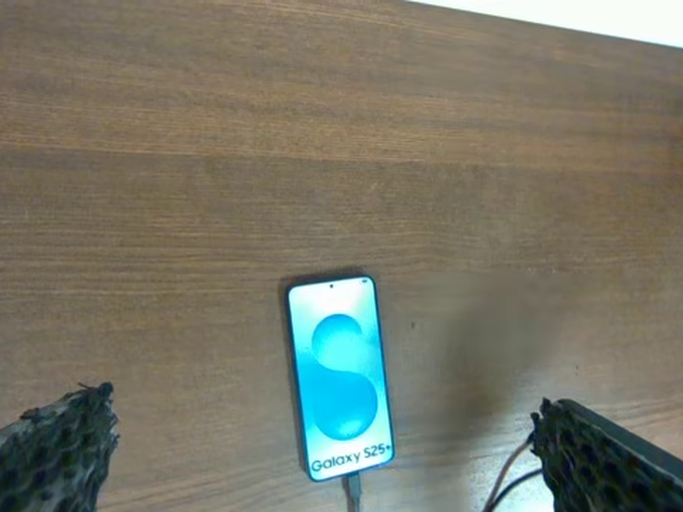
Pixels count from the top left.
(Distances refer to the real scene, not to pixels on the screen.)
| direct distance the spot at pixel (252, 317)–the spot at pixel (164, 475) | 13.0 centimeters |
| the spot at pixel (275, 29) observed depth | 37.4 centimeters |
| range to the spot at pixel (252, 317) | 35.9 centimeters |
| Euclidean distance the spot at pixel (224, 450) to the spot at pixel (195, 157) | 22.4 centimeters |
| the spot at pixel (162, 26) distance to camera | 34.5 centimeters |
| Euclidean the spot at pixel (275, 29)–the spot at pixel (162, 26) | 8.7 centimeters |
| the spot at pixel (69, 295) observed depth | 31.7 centimeters |
